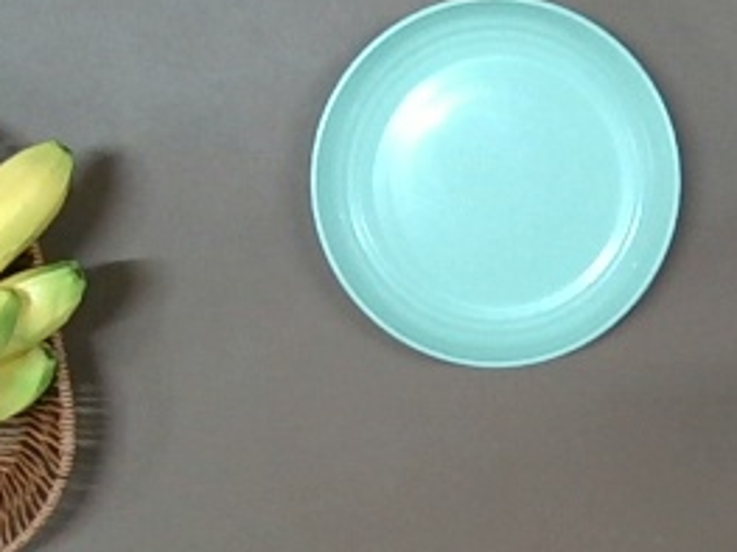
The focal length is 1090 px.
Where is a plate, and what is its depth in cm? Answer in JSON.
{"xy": [491, 166], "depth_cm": 60.4}
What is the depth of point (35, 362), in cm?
58.4
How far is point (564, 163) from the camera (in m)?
0.60
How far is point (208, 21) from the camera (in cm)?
59.3
